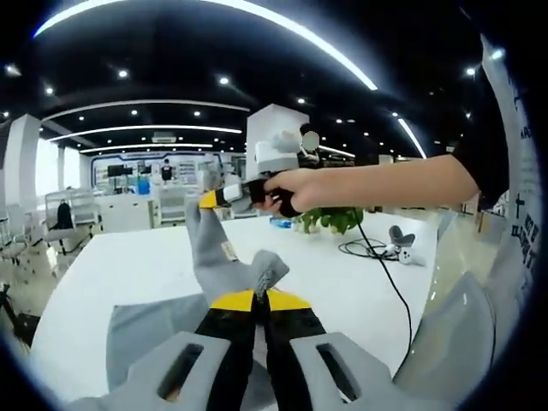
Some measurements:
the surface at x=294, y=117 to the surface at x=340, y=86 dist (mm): 1255
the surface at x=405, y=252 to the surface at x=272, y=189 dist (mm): 698
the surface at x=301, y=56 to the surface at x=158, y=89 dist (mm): 2751
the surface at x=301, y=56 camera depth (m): 2.090
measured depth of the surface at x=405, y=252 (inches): 23.4
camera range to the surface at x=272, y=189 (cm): 28.1
